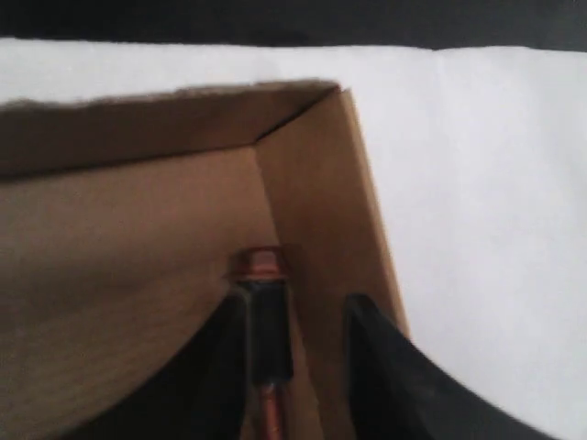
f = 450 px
Q1. How far is the sleeved bolt at (267, 321) located from pixel (422, 148)? Measure in centimeters. Return JSON.
A1. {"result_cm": 12.6}

Q2. whether the sleeved bolt at (267, 321) is farther from the viewer than pixel (242, 386)
Return JSON.
A2. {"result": true}

Q3. If I'm looking through this camera, how far away is pixel (204, 420)? Measure in centimeters. Return JSON.
A3. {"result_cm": 6.5}

Q4. How far is pixel (209, 264) from me, looking through this camera? Measure in centimeters. Return JSON.
A4. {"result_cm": 15.6}

Q5. how about pixel (422, 148), is it farther than 30 cm from the camera
Return JSON.
A5. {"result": false}

Q6. Camera-to-pixel (500, 258) range? Measure in centimeters. Return JSON.
A6. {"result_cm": 24.4}

